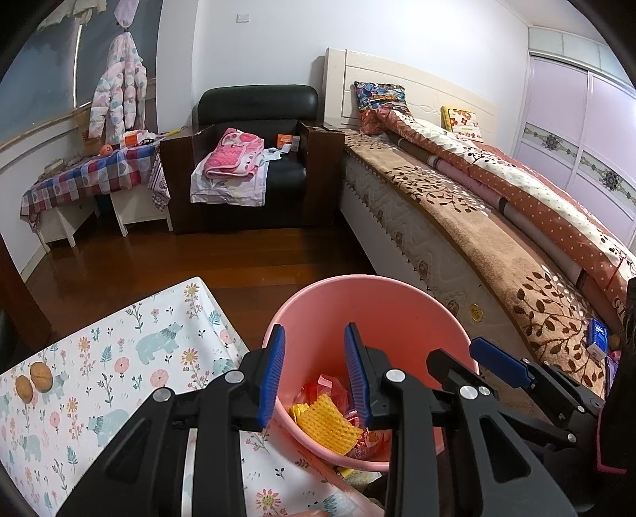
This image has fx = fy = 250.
Prompt: Looking at this photo, is the floral tablecloth @ (119, 358) or the surface at (239, 327) farther from where the picture was taken?
Response: surface at (239, 327)

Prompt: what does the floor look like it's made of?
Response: dark, glossy wood

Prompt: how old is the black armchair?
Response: can't tell from a photo

Prompt: What distance separates the bed @ (477, 222) from the camera (cm)? A rough figure will do. Leave out the unit.
Response: 52

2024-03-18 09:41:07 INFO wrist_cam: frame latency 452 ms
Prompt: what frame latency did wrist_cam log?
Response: 452 ms

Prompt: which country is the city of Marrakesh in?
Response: Marrakesh is in Morocco.

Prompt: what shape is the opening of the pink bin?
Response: The bin's opening is round.

